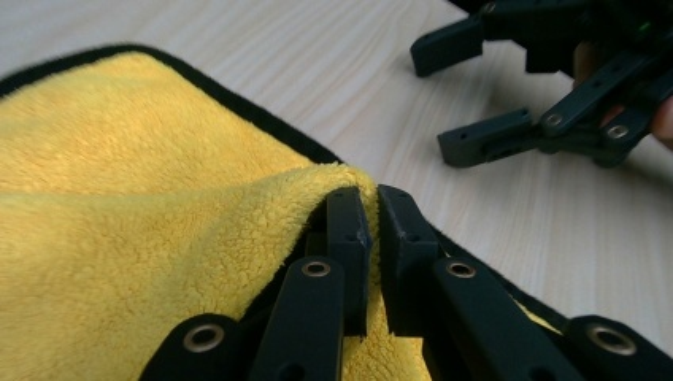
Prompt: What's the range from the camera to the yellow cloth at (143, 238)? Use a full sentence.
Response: The z-distance from the camera to the yellow cloth at (143, 238) is 9 centimeters.

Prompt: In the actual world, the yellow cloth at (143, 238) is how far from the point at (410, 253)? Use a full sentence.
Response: In the real scene, the yellow cloth at (143, 238) and the point at (410, 253) are separated by 7 centimeters, point to point.

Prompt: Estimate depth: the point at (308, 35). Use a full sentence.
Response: The camera is separated from the point at (308, 35) by 20 centimeters.

